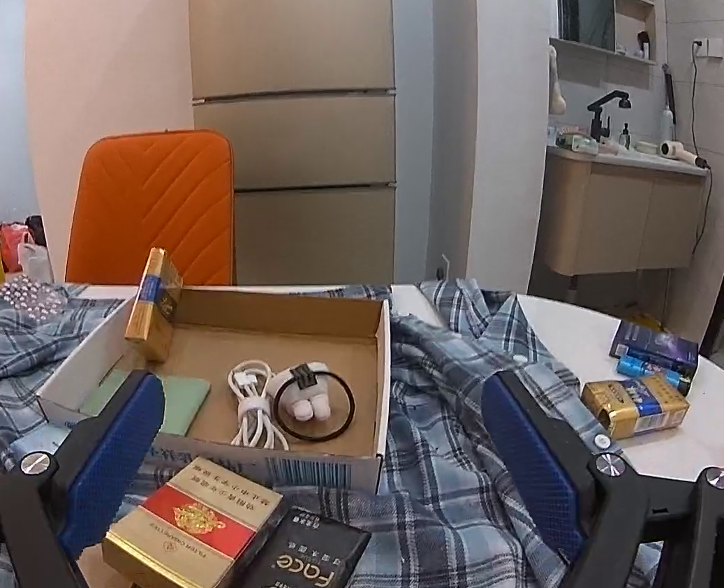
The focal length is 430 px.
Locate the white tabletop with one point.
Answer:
(694, 434)

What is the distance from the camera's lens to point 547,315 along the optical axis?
0.445 m

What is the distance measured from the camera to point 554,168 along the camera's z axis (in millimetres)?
1246

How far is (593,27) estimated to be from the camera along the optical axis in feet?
4.292

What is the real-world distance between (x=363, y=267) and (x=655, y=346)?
884 mm

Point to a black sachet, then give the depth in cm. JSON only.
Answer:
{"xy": [303, 570], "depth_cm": 17.1}

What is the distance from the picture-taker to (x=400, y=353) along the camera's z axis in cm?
35.6

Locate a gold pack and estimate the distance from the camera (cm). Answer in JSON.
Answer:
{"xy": [634, 406], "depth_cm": 26.6}

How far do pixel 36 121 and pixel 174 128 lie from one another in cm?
65.7

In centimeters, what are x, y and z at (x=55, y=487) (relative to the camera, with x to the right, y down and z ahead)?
(-5.7, 3.9, 6.0)

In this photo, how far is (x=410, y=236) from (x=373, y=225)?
24.30 inches

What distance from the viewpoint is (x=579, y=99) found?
1.485 m

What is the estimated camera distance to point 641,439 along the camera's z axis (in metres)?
0.265

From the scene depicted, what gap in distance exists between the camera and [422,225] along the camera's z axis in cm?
170.1

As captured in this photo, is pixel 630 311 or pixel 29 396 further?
pixel 630 311

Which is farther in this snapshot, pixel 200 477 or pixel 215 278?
pixel 215 278

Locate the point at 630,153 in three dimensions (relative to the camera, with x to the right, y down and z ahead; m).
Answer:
(0.996, -0.479, 1.287)

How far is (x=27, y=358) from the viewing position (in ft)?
0.986

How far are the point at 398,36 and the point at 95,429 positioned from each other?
1.630 m

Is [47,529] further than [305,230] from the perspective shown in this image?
No
